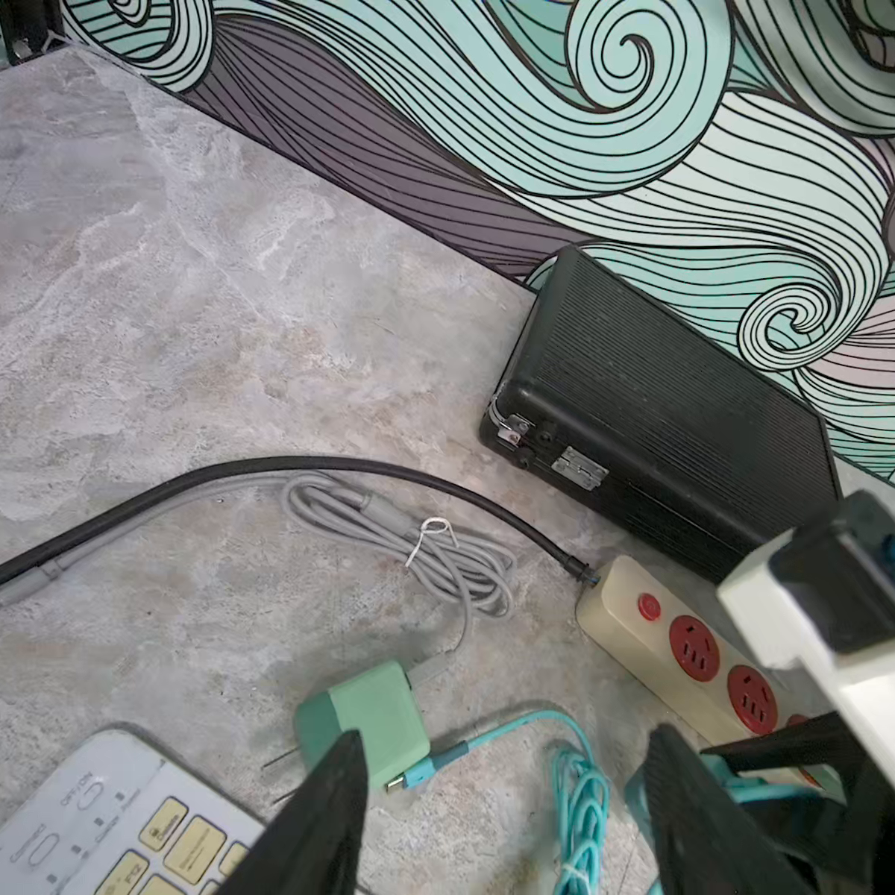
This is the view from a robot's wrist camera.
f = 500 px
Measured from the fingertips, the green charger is 5.4 in away.
